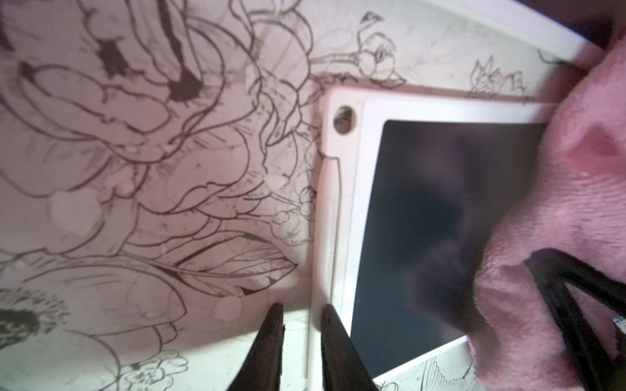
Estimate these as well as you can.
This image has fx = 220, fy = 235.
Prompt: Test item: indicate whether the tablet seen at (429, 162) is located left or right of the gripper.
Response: Confirmed: right.

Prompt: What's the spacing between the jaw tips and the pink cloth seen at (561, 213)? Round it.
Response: Roughly 12 cm.

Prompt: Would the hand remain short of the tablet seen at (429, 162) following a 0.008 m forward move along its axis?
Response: yes

